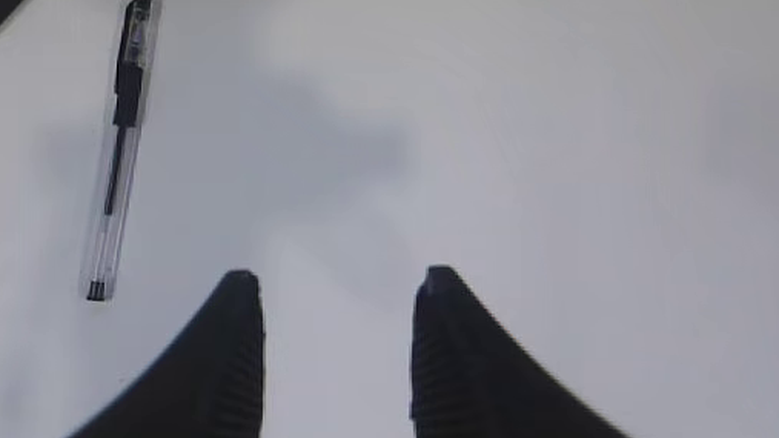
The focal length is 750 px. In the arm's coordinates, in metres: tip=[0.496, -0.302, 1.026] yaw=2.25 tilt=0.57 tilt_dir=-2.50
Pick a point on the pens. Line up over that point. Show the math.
Pens: pixel (120, 143)
Going straight down, the gripper lands at: (313, 260)
Offset right in the image ≈ -0.093 m
Offset up in the image ≈ 0.057 m
Image right, in the arm's axes = (cos(yaw), sin(yaw)) = (cos(2.25), sin(2.25)) = (-0.628, 0.778)
Image up, in the arm's axes = (-sin(yaw), cos(yaw)) = (-0.778, -0.628)
Move = offset right × image right + offset up × image up = -0.093 × (-0.628, 0.778) + 0.057 × (-0.778, -0.628) = (0.014, -0.108) m
Goal = tip + move = (0.496, -0.302) + (0.014, -0.108) = (0.510, -0.410) m
Length of the move = √(0.014² + (-0.108)²) = 0.109 m
Lined up to begin with (within 0.02 m)? 0.109 ≥ 0.02, so no
